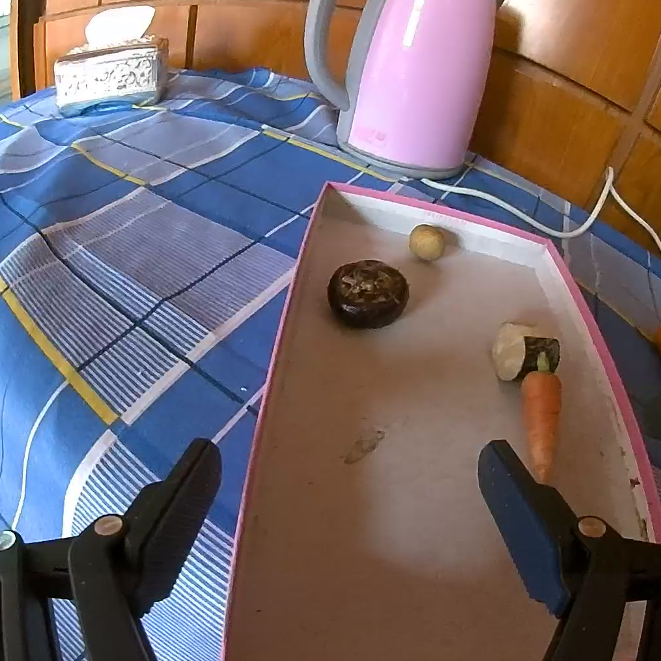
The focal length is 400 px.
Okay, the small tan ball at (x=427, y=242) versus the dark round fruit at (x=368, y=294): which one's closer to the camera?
The dark round fruit is closer to the camera.
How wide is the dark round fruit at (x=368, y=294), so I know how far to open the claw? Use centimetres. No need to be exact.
4 cm wide.
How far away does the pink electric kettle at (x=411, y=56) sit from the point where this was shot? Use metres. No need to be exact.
It's 0.30 m away.
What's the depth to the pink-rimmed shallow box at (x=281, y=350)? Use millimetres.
172 mm or so.
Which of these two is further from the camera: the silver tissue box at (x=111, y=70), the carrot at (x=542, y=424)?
That's the silver tissue box.
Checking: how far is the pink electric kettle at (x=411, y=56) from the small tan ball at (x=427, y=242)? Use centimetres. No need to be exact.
About 19 cm, straight-line.
